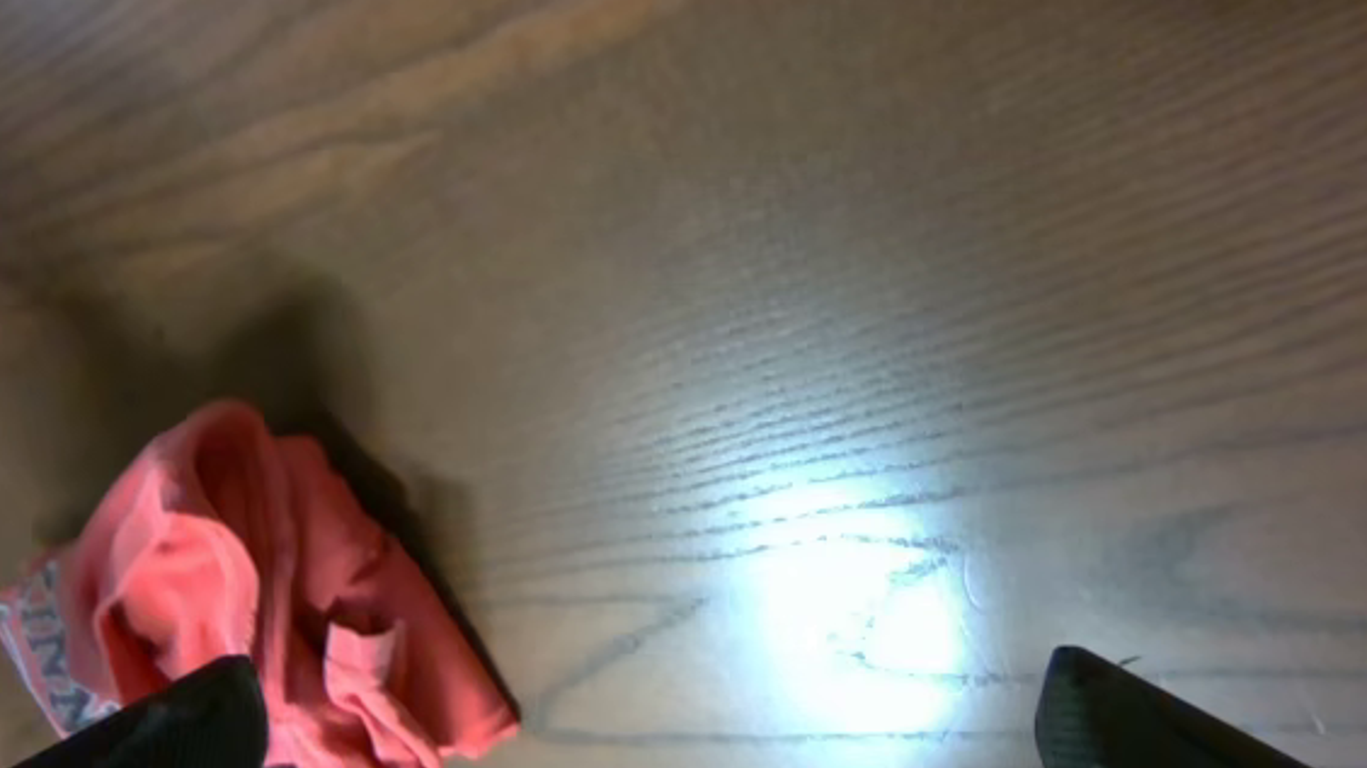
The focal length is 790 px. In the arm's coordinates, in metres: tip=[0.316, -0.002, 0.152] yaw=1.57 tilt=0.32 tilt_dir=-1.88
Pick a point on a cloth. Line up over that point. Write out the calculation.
Cloth: pixel (229, 560)
Spot straight below the gripper: (810, 375)
Gap right in the image ~ -0.173 m
Gap up in the image ~ -0.059 m
Image right, in the arm's axes = (cos(yaw), sin(yaw)) = (cos(1.57), sin(1.57)) = (0.001, 1.000)
Image up, in the arm's axes = (-sin(yaw), cos(yaw)) = (-1.000, 0.001)
Move = gap right * image right + gap up * image up = -0.173 * (0.001, 1.000) + (-0.059) * (-1.000, 0.001) = (0.059, -0.173) m
New position = tip + move = (0.316, -0.002) + (0.059, -0.173) = (0.375, -0.175) m
Length of the move = sqrt(0.059**2 + (-0.173)**2) = 0.183 m
Lined up already (within 0.02 m)? 0.183 >= 0.02, so no
